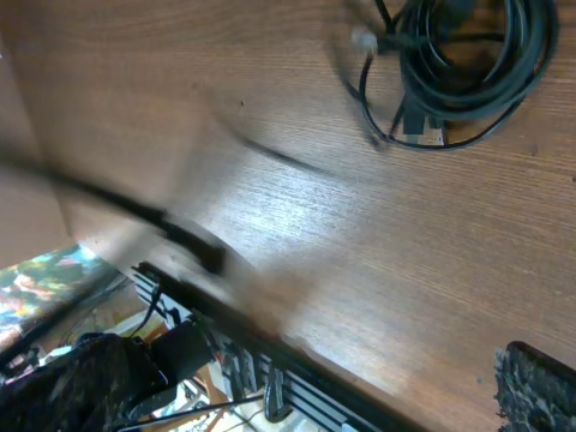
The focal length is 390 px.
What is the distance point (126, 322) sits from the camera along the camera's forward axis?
2.611m

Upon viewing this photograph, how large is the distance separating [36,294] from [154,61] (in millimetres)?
2597

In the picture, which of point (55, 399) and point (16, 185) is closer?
point (55, 399)

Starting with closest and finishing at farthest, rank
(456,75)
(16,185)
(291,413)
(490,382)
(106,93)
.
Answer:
(456,75)
(490,382)
(291,413)
(106,93)
(16,185)

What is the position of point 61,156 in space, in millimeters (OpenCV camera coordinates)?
(-417, -110, 750)

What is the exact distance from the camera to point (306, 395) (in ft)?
1.356

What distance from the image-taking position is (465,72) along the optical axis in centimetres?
20.9

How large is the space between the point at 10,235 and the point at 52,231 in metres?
0.075

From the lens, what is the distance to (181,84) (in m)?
0.403

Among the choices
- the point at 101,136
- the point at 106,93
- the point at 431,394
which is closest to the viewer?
the point at 431,394

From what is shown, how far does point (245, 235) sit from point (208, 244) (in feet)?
0.271

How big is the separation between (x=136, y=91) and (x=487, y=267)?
425 mm

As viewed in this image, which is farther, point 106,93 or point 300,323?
point 106,93

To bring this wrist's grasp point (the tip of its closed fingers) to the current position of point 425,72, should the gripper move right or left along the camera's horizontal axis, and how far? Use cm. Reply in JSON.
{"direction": "right", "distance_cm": 7.1}

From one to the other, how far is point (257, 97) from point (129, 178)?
319 mm

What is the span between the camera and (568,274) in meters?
0.206

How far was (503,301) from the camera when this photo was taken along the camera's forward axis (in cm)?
23.9

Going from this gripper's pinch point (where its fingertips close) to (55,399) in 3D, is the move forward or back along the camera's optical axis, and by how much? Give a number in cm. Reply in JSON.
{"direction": "back", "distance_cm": 2.2}

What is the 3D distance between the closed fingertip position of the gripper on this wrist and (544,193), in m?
0.177

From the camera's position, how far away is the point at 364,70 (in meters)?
0.253

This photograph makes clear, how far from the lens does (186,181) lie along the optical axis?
0.465 metres

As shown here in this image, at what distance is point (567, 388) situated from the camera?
0.220 feet

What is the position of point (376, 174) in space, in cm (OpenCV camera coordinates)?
(6.3, -3.0, 27.5)

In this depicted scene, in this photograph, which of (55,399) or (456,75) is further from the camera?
(456,75)

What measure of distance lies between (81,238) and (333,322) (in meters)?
0.690

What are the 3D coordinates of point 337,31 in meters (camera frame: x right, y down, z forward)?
(0.034, -0.123, 0.257)

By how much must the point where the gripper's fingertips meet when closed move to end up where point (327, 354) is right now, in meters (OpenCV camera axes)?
(0.033, 0.106, 0.298)
